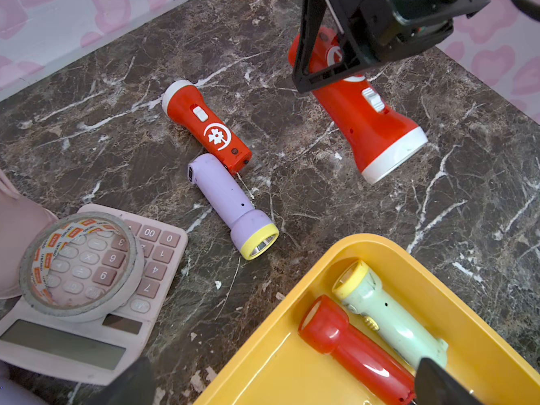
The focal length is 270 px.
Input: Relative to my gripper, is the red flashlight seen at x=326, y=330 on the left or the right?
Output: The answer is right.
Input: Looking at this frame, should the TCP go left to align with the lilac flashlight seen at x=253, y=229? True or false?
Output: true
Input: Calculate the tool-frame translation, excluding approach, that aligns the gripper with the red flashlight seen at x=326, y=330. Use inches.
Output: To center the red flashlight seen at x=326, y=330 on the tool axis, the gripper moves 1.5 in right and 4.3 in down.
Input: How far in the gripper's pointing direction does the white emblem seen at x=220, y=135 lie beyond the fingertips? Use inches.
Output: 10.1 in or so.
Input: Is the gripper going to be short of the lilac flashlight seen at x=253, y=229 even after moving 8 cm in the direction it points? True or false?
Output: true
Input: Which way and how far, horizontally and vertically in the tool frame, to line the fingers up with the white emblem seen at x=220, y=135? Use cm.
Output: To line the gripper up with the white emblem seen at x=220, y=135 in its own frame, it should move 7.4 cm left and 2.3 cm up.
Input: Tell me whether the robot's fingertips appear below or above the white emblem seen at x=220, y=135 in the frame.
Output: In the frame, the robot's fingertips are below the white emblem seen at x=220, y=135.
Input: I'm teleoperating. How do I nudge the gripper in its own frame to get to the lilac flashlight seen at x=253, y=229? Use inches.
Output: It's 1.2 in left, 1.7 in down and 6.8 in forward in the gripper's frame.
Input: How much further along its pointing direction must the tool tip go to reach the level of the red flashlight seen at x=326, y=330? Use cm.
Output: Approx. 11.3 cm.
